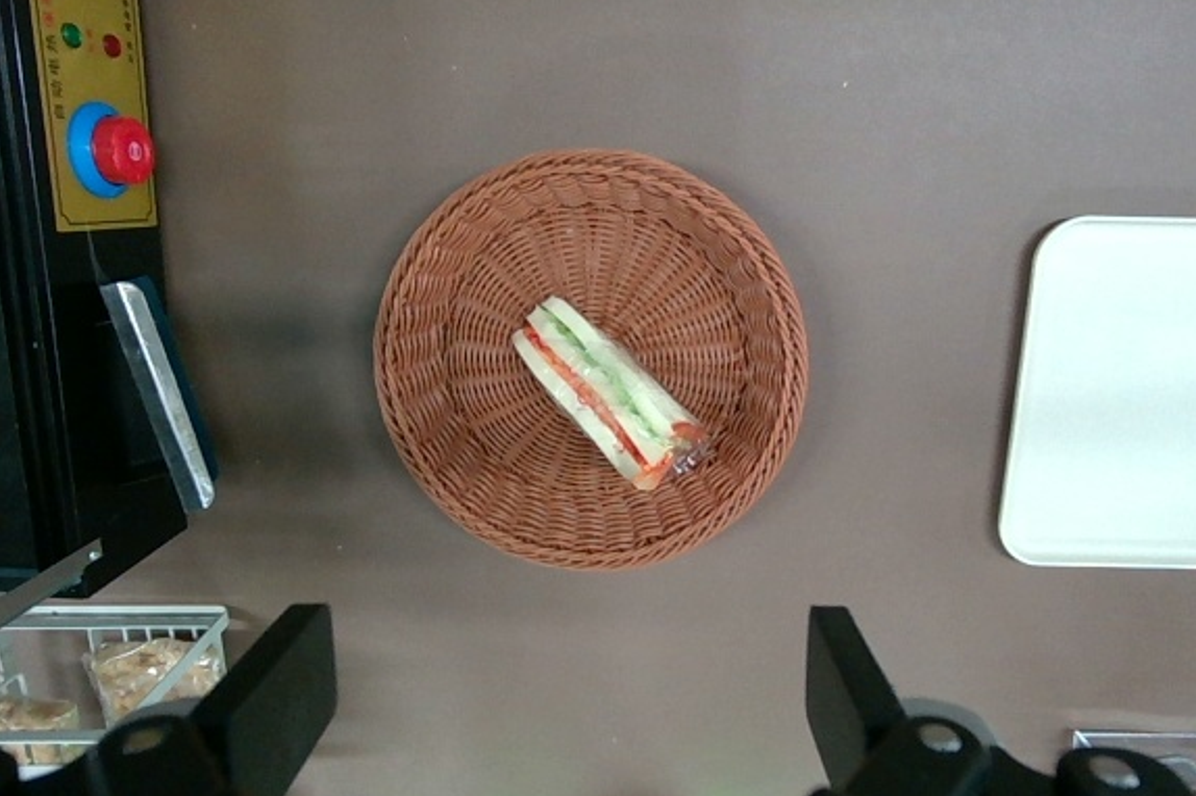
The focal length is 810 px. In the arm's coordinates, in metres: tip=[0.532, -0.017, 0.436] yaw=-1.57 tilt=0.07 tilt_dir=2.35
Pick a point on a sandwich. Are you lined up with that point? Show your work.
Sandwich: at (609, 396)
Spot straight below the gripper: (643, 308)
Offset right in the picture ≈ -0.019 m
Offset up in the picture ≈ -0.045 m
Picture right, in the arm's axes = (cos(yaw), sin(yaw)) = (cos(-1.57), sin(-1.57)) = (0.001, -1.000)
Picture up, in the arm's axes = (-sin(yaw), cos(yaw)) = (1.000, 0.001)
Move = offset right × picture right + offset up × picture up = -0.019 × (0.001, -1.000) + (-0.045) × (1.000, 0.001) = (-0.045, 0.019) m
Goal = tip + move = (0.532, -0.017) + (-0.045, 0.019) = (0.487, 0.002) m
Distance to move = √((-0.045)² + 0.019²) = 0.049 m
Lined up (within 0.02 m)? 0.049 ≥ 0.02, so no
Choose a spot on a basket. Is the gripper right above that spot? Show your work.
Basket: at (444, 451)
Spot straight below the gripper: (643, 308)
Offset right in the picture ≈ -0.144 m
Offset up in the picture ≈ -0.103 m
Picture right, in the arm's axes = (cos(yaw), sin(yaw)) = (cos(-1.57), sin(-1.57)) = (0.001, -1.000)
Picture up, in the arm's axes = (-sin(yaw), cos(yaw)) = (1.000, 0.001)
Move = offset right × picture right + offset up × picture up = -0.144 × (0.001, -1.000) + (-0.103) × (1.000, 0.001) = (-0.103, 0.144) m
Goal = tip + move = (0.532, -0.017) + (-0.103, 0.144) = (0.429, 0.127) m
Distance to move = √((-0.103)² + 0.144²) = 0.177 m
Lined up (within 0.02 m)? 0.177 ≥ 0.02, so no
